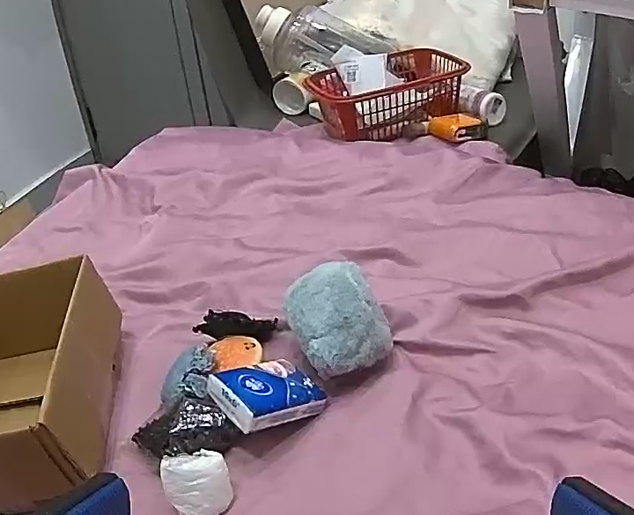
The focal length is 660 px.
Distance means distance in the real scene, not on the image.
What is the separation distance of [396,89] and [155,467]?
0.562 m

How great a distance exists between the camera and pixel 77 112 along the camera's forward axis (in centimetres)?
186.1

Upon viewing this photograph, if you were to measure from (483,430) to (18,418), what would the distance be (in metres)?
0.387

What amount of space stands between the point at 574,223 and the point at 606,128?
0.554 m

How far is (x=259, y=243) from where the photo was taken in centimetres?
67.2

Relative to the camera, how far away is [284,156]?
2.650 feet

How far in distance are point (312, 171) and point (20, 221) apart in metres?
1.172

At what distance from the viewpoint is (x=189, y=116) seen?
5.484ft

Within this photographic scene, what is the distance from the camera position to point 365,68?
880mm

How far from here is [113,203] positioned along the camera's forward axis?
774 mm

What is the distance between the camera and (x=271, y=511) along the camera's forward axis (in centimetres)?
40.6

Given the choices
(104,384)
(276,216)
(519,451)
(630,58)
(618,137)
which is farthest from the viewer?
(618,137)

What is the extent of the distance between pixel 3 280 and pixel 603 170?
97.6 cm

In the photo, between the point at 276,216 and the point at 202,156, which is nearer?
the point at 276,216

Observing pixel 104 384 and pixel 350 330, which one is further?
pixel 104 384

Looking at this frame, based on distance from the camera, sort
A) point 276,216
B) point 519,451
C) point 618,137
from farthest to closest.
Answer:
point 618,137 → point 276,216 → point 519,451

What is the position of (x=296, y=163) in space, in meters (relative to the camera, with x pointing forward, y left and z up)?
(0.794, 0.025, 0.114)

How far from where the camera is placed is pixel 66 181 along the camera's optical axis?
825 millimetres

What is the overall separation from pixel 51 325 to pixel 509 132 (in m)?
0.641

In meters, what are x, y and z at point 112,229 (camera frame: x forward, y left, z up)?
(0.738, 0.237, 0.035)

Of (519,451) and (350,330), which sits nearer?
(519,451)

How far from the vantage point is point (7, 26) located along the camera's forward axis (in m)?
1.570

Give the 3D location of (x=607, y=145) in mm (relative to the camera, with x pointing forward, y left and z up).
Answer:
(1089, -515, 209)
